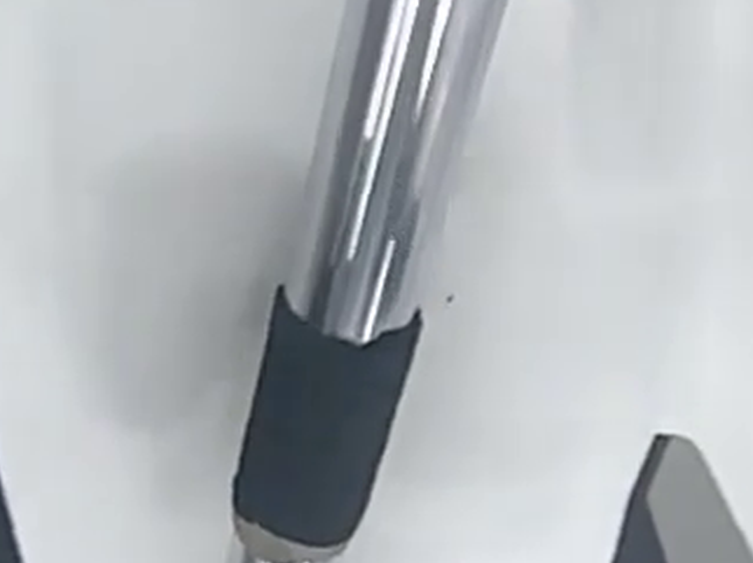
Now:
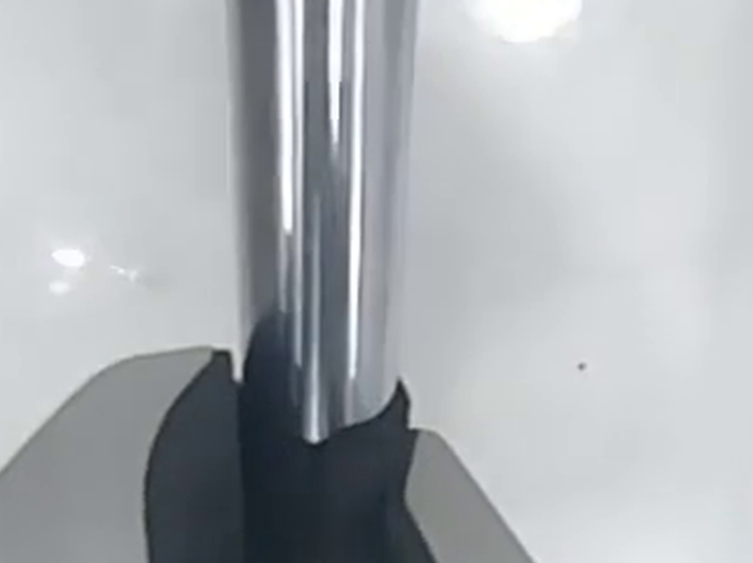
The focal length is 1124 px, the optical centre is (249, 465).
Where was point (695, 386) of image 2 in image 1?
[543, 296]
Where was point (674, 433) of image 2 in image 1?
[528, 348]
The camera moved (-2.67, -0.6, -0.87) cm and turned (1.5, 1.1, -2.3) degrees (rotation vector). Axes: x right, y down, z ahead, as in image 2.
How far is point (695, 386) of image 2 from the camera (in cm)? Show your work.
In image 1: (543, 296)
Lens distortion: small
Corrected for the turn = (543, 296) rotated by (-1.5, -1.1, 2.3) degrees = (525, 338)
Shift in x = 525 - 695 = -170 px
Pixels from centre = 525 - 249 = 276 px
Depth = (focal length * move right - pixels from centre * move ahead) / shift = (1124 * (-2.67) - 276 * (-0.87)) / (-170) = (-3001.08 - (-240.12)) / (-170) = -2760.96 / (-170) = 16.2 cm
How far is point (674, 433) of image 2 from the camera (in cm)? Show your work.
In image 1: (528, 348)
Lens distortion: small
Corrected for the turn = (528, 348) rotated by (-1.5, -1.1, 2.3) degrees = (508, 389)
Shift in x = 508 - 674 = -166 px
Pixels from centre = 508 - 249 = 259 px
Depth = (focal length * move right - pixels from centre * move ahead) / shift = (1124 * (-2.67) - 259 * (-0.87)) / (-166) = (-3001.08 - (-225.33)) / (-166) = -2775.75 / (-166) = 16.7 cm
